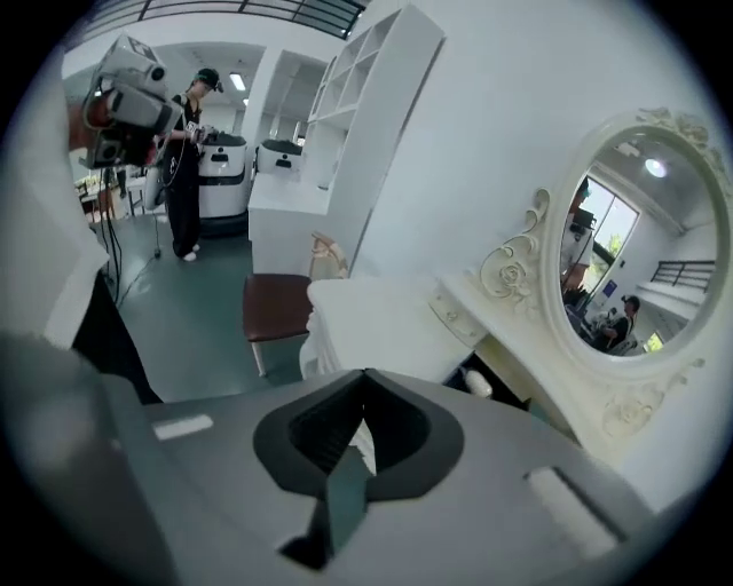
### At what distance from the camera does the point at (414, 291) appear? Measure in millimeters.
Looks like 545 mm.

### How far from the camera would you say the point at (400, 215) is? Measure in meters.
0.805 m.

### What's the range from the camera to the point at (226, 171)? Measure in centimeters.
The camera is 125.7 cm from the point at (226, 171).

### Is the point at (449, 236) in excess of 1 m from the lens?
Nope

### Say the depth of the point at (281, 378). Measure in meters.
0.896 m from the camera.

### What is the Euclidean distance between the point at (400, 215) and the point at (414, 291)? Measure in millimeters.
Estimated: 452 mm.

